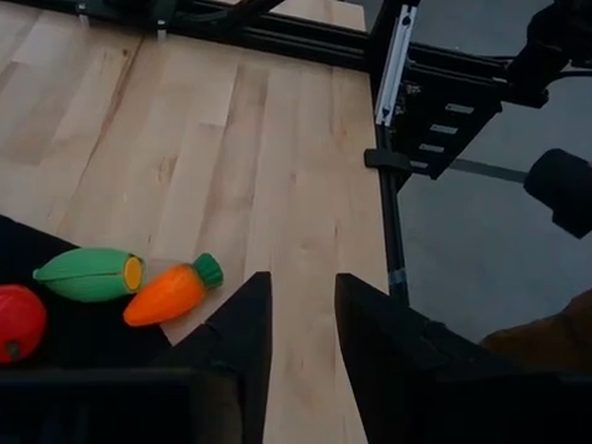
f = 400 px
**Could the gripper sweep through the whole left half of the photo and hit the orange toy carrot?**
Yes

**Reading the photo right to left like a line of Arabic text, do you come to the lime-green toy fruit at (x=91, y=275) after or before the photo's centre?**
After

